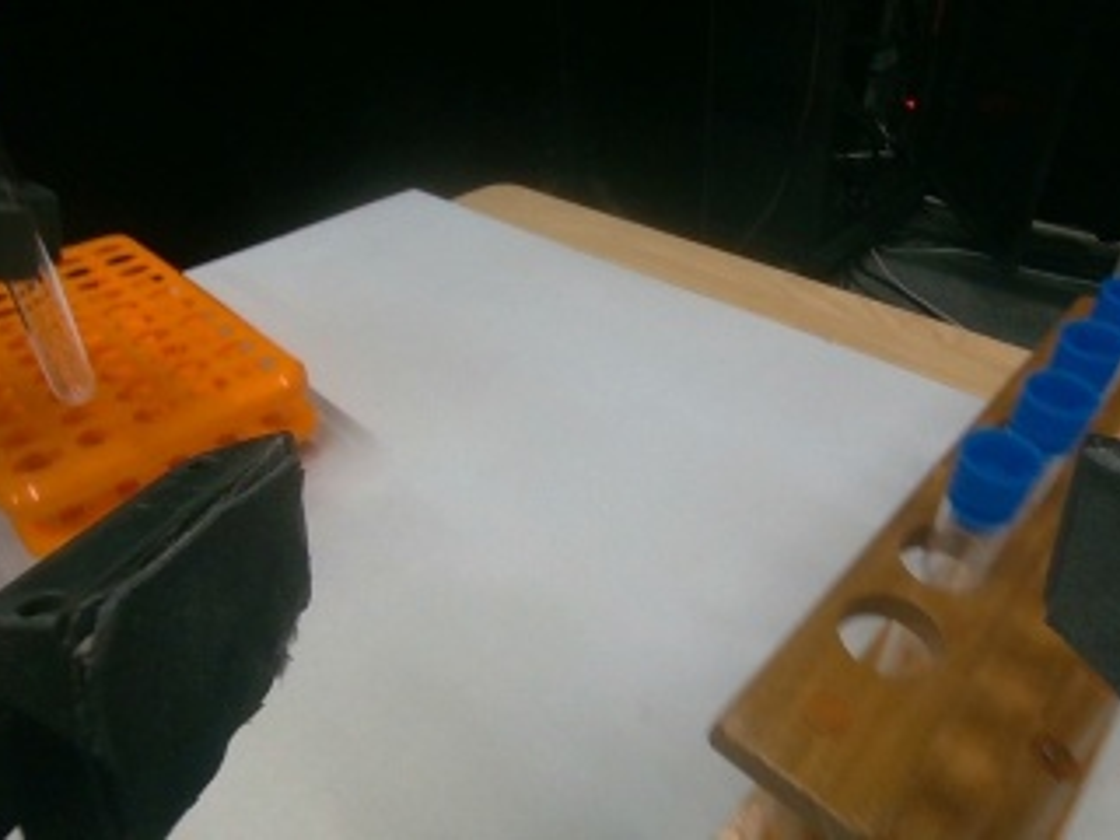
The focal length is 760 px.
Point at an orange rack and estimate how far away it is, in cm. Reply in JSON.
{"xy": [204, 386], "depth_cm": 33.7}
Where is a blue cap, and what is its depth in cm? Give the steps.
Pixel: (999, 470)
Edge pixels: (967, 528), (1014, 434)
Span in the image = sqrt((1014 - 967)^2 + (528 - 434)^2) = 105 px
Actual span: about 2.2 cm
Distance from the camera = focal length * actual span / span in the image = 760 * 2.2 / 105 = 15.9 cm
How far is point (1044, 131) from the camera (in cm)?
142.1
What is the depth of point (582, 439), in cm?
37.0
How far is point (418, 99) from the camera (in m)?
1.347
